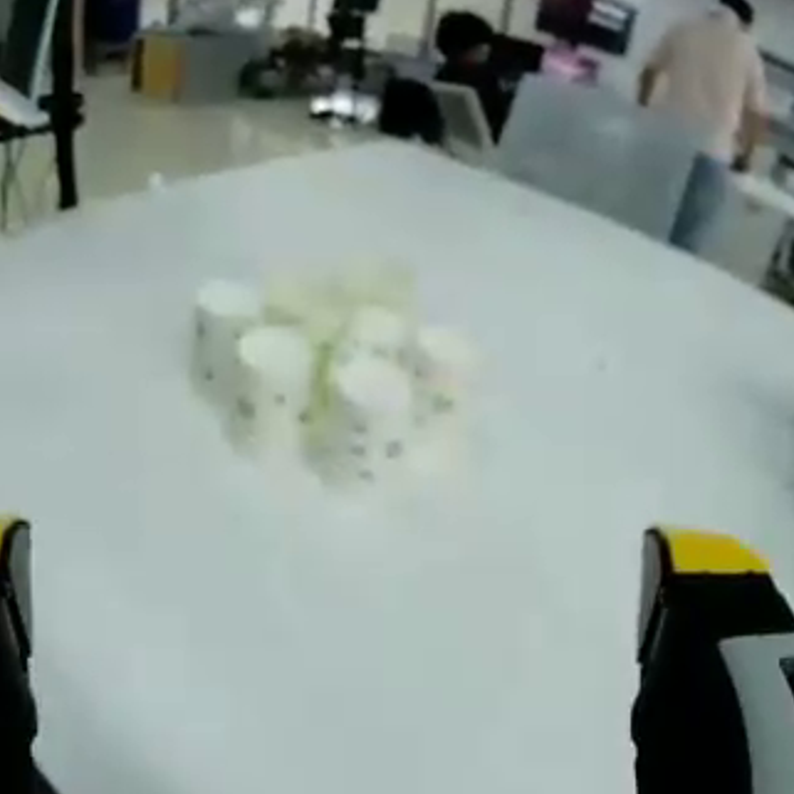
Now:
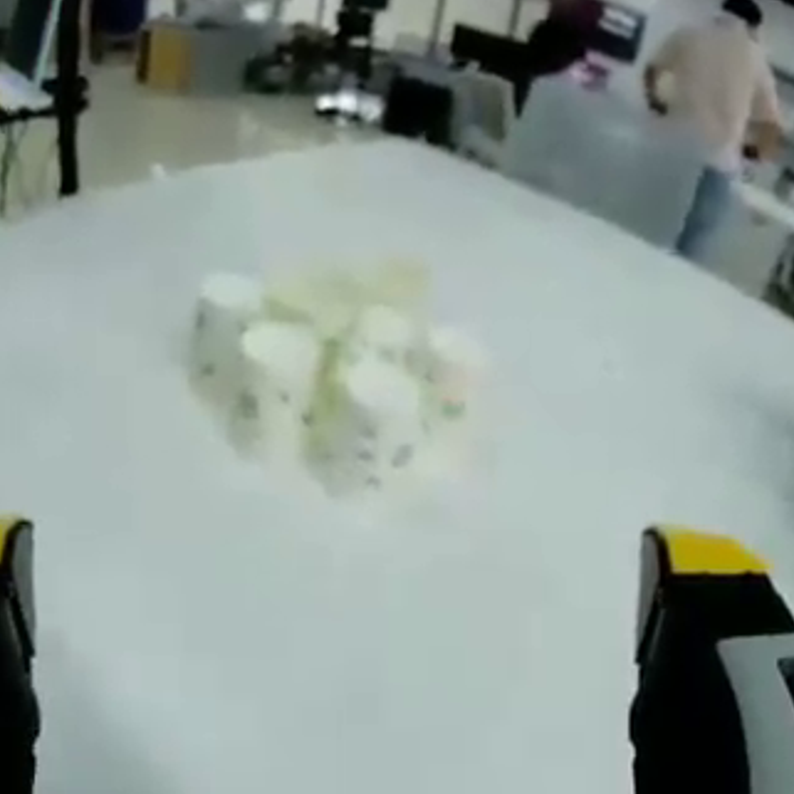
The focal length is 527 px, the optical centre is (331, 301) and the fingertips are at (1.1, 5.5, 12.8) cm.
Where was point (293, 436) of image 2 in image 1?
[289, 435]
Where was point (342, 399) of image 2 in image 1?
[335, 398]
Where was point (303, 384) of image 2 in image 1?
[298, 386]
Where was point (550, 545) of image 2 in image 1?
[544, 537]
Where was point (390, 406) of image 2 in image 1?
[382, 403]
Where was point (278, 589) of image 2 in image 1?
[277, 580]
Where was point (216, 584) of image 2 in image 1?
[217, 577]
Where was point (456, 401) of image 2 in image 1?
[447, 396]
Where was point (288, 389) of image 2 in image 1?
[283, 392]
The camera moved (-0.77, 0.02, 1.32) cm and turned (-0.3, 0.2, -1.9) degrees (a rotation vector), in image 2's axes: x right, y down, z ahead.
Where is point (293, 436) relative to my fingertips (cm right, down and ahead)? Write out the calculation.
Same point in image 1: (289, 435)
Lens distortion: small
Without the rotation = (289, 435) rotated by (0.3, -0.2, 1.9) degrees = (283, 431)
Parallax in x = 283 - 293 = -10 px
Pixels from centre = 283 - 331 = -48 px
Depth = (focal length * move right - pixels from centre * move ahead) / parallax = (527 * (-0.77) - (-48) * 1.32) / (-10) = (-405.79 - (-63.36)) / (-10) = -342.43 / (-10) = 34.2 cm
Right of the camera ≈ -2.6 cm
Down from the camera ≈ 9.0 cm
From the fingertips = (right, down, depth) - fingertips = (-2.6, 9.0, 34.2) - (1.1, 5.5, 12.8) = (-3.7, 3.5, 21.4) cm
Would the fingertips close on that exact spot? no
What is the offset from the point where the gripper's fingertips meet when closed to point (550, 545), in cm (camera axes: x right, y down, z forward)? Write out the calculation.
Same point in image 1: (544, 537)
Lens distortion: too large to triangulate
Estimated depth ≈ 32.0 cm
Right of the camera ≈ 15.4 cm
Down from the camera ≈ 17.2 cm
From the fingertips = (right, down, depth) - fingertips = (15.4, 17.2, 32.0) - (1.1, 5.5, 12.8) = (14.3, 11.7, 19.2) cm
Would the fingertips close on that exact spot? no
